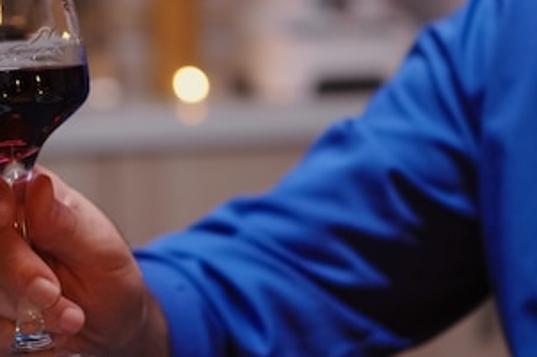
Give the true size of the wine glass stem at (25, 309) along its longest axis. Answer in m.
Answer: I make the wine glass stem at (25, 309) about 0.094 metres.
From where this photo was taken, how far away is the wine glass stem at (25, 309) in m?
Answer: The wine glass stem at (25, 309) sits about 1.146 metres away.
